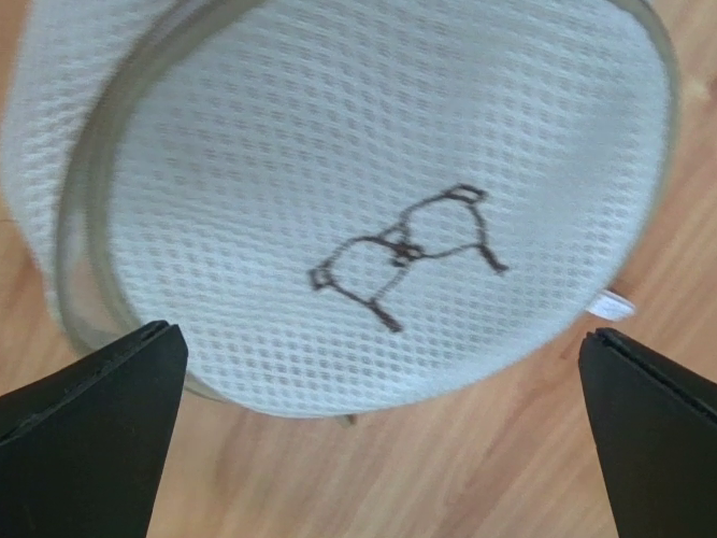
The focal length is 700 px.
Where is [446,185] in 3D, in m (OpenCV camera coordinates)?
(0.024, -0.022, 0.183)

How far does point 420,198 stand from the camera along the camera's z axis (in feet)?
0.60

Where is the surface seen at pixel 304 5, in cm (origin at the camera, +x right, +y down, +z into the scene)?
(-1.2, -5.8, 15.4)

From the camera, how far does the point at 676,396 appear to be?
0.10 metres

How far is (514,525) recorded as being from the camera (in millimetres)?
286

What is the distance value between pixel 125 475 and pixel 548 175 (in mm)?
126

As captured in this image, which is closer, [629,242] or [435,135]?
[435,135]

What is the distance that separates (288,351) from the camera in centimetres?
21.7

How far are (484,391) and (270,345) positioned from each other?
0.299ft

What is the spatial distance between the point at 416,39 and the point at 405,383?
0.375 ft

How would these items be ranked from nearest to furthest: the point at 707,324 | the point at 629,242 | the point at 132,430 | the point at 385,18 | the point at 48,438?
the point at 48,438, the point at 132,430, the point at 385,18, the point at 629,242, the point at 707,324

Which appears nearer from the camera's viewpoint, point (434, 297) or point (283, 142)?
point (283, 142)

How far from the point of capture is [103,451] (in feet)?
0.37

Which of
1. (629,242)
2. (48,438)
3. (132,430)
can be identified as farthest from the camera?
(629,242)

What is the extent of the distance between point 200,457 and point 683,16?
232mm

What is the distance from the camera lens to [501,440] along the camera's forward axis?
27.0cm

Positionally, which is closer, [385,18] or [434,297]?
[385,18]

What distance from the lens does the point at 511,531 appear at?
0.943ft

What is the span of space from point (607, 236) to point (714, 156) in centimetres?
5.8

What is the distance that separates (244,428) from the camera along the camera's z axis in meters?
0.27

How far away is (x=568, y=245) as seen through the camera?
0.20 metres

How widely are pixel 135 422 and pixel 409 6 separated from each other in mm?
104

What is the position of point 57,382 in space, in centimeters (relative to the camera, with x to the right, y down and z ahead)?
(-4.8, 1.8, 11.2)
